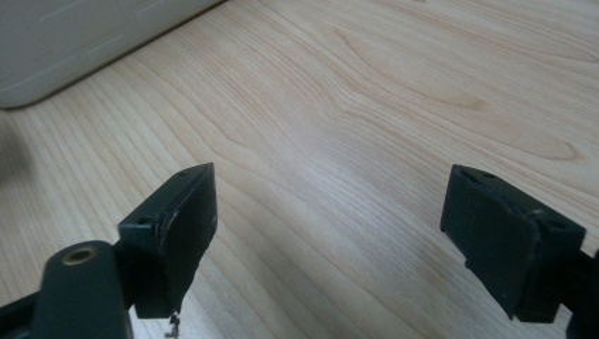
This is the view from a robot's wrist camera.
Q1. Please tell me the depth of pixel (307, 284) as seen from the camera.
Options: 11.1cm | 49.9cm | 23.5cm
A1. 11.1cm

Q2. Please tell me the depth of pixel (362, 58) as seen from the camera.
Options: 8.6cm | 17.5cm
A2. 17.5cm

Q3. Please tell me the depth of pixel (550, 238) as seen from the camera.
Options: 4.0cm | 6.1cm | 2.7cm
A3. 6.1cm

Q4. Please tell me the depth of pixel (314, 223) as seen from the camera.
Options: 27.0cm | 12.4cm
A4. 12.4cm

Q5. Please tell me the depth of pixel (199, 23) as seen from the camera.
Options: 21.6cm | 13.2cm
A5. 21.6cm

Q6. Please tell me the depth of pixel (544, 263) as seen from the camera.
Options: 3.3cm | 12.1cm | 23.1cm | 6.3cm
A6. 6.3cm

